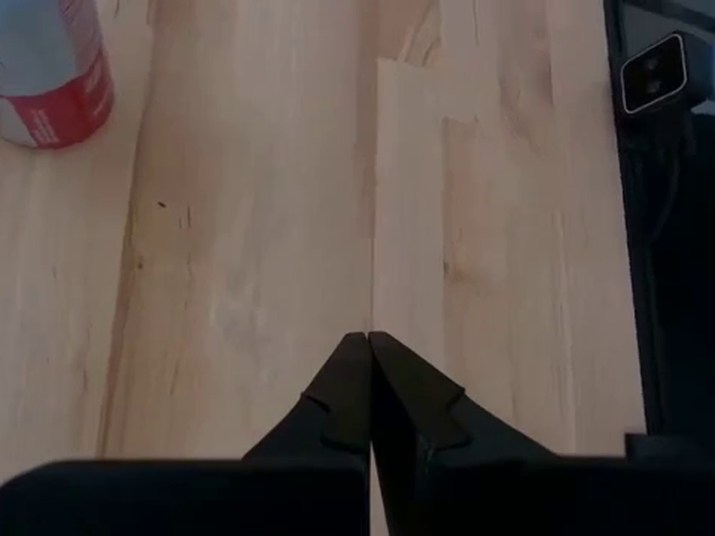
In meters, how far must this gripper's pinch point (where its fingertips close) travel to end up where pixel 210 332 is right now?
0.158

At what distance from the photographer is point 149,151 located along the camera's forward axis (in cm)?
25.4

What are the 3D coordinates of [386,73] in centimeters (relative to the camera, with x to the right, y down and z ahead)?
(1.8, -12.8, 32.0)

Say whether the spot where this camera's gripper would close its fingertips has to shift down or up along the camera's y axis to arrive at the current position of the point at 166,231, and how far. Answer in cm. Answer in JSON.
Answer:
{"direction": "up", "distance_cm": 4.0}

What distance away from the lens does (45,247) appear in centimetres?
22.6

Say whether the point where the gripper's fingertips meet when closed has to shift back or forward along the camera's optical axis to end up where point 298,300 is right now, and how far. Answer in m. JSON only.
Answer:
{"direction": "forward", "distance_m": 0.158}

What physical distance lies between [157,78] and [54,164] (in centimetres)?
7.5

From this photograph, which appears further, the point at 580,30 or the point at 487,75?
the point at 580,30

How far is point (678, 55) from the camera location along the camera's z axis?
1.141 ft

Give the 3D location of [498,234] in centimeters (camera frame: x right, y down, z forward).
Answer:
(9.2, -2.2, 32.6)

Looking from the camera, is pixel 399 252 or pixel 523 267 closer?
pixel 399 252

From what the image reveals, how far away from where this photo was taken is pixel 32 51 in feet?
0.567

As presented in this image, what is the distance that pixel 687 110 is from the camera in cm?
35.4

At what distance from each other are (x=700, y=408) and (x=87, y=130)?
0.428 meters

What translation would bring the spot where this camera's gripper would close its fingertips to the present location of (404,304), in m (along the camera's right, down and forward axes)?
(0.027, 0.001, 0.181)

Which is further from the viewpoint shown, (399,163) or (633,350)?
(633,350)

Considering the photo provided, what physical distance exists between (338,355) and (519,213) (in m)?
0.273

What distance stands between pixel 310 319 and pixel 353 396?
0.196 m

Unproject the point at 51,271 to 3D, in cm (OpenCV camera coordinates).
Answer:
(-15.1, 0.2, 22.5)

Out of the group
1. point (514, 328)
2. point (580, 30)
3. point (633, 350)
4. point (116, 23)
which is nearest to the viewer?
point (116, 23)

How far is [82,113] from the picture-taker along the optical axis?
223 millimetres

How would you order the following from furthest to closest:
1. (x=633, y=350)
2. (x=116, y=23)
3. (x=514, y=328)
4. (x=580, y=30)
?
(x=580, y=30)
(x=633, y=350)
(x=514, y=328)
(x=116, y=23)

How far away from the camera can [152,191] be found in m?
0.251

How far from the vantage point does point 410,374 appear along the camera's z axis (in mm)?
83

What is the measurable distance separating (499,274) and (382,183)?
0.097m

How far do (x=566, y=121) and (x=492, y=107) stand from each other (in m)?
0.064

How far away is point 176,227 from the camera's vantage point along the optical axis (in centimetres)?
25.1
